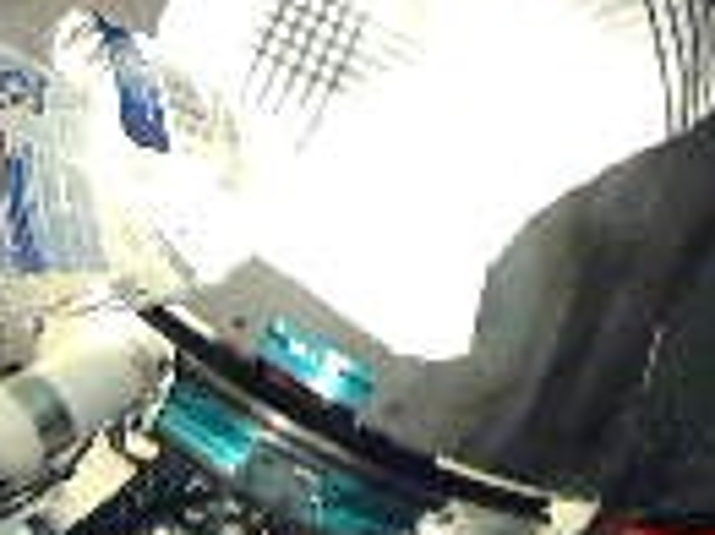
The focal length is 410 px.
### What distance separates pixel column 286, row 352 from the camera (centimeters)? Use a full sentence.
The distance between the lens and pixel column 286, row 352 is 36.1 cm.

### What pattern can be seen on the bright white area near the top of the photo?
A grid of dark crossing lines is visible there.

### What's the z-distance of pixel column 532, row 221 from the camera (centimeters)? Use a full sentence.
The range from the camera to pixel column 532, row 221 is 27.6 cm.

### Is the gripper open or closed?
This cannot be determined clearly.

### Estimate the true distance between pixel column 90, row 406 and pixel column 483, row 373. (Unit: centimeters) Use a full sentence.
The direct distance between pixel column 90, row 406 and pixel column 483, row 373 works out to 37.2 cm.

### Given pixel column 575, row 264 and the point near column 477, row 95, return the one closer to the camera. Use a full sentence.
In the depth comparison of pixel column 575, row 264 and the point near column 477, row 95, the closer one is the point near column 477, row 95.

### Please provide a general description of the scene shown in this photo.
The photo is blurry and overexposed, with a very bright white area across its centre and upper part. Dark grey material that resembles fabric occupies the right side, while white and blue items appear at the upper left. Along the bottom, a dark curved edge and teal parts are visible beside a pale cylindrical object.

